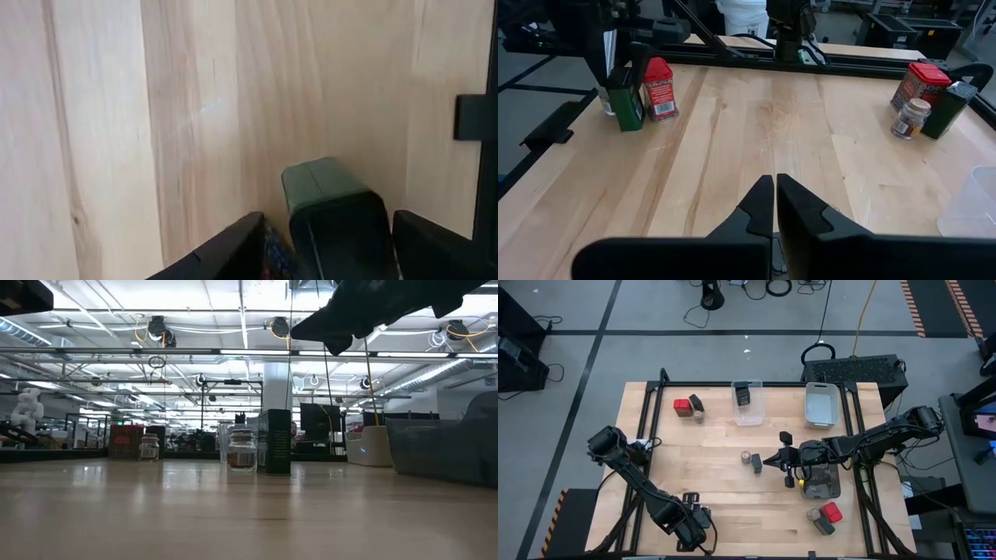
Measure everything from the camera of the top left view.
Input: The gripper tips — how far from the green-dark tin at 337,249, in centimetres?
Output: About 1.2 centimetres
